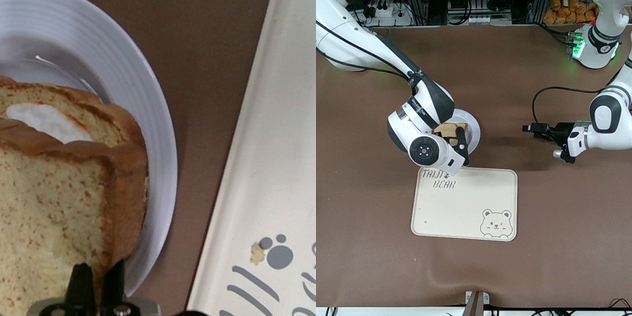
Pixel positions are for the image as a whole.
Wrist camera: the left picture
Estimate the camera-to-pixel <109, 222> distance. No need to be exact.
14 cm.
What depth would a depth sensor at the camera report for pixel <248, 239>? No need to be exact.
23 cm.
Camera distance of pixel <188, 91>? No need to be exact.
23 cm.
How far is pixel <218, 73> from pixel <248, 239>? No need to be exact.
10 cm.
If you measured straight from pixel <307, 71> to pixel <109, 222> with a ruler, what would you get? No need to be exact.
14 cm.
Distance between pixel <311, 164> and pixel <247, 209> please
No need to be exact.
4 cm.
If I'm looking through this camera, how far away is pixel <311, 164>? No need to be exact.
21 cm.
